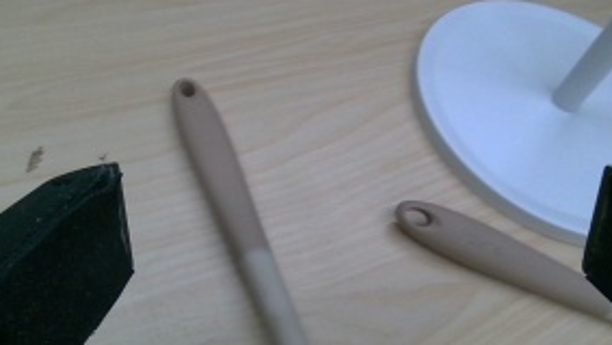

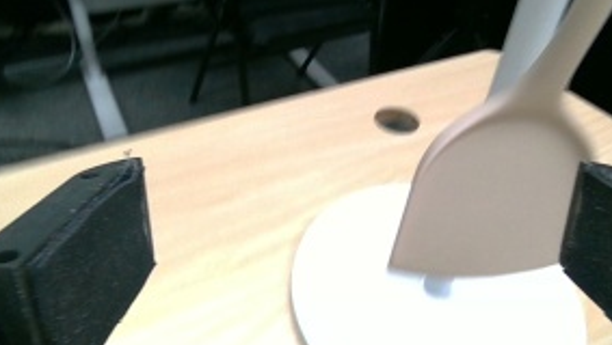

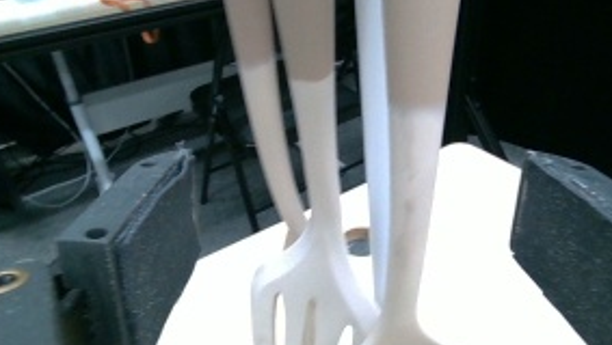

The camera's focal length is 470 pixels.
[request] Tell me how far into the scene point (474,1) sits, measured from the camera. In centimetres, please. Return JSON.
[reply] {"estimate_cm": 134.4}
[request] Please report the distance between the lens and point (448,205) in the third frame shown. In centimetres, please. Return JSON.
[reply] {"estimate_cm": 56.3}
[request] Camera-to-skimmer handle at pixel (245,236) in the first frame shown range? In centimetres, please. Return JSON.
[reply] {"estimate_cm": 21.9}
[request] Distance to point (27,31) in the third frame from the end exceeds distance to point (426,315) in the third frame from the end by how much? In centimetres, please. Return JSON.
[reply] {"estimate_cm": 6.5}
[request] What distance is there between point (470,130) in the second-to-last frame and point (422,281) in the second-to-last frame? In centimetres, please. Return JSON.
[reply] {"estimate_cm": 17.3}
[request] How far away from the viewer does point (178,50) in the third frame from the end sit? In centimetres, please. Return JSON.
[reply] {"estimate_cm": 30.2}
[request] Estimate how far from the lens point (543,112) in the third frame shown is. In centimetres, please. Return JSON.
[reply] {"estimate_cm": 141.3}
